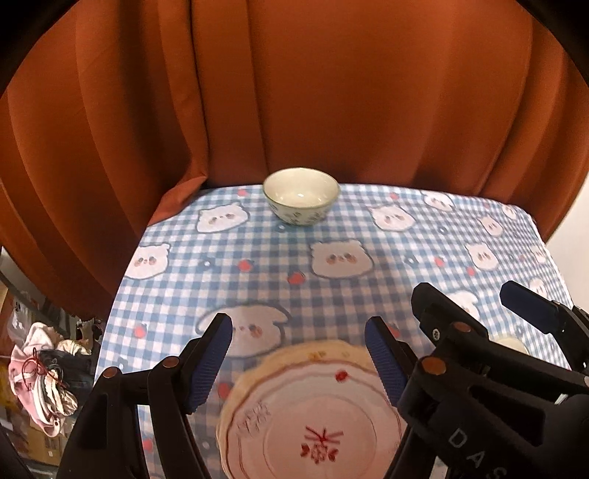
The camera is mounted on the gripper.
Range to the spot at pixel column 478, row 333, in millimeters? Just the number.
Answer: 63
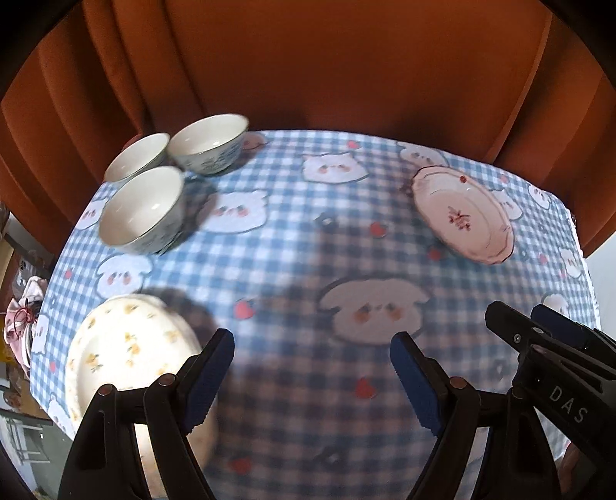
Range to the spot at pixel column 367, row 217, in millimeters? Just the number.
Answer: 290
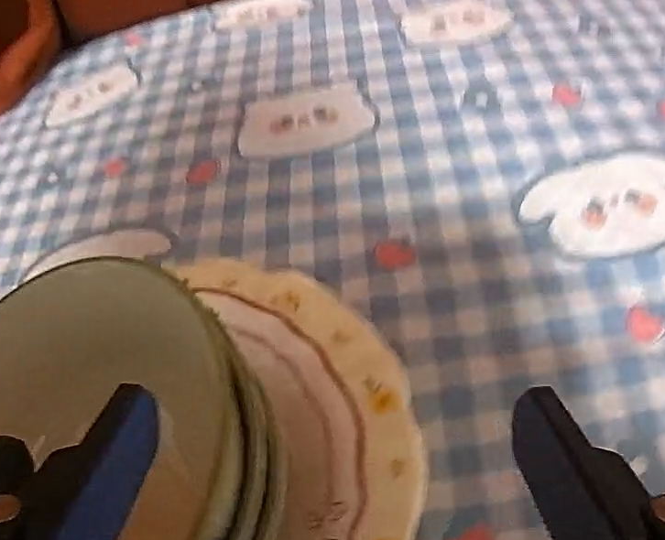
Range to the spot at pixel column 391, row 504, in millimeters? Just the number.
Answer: 195
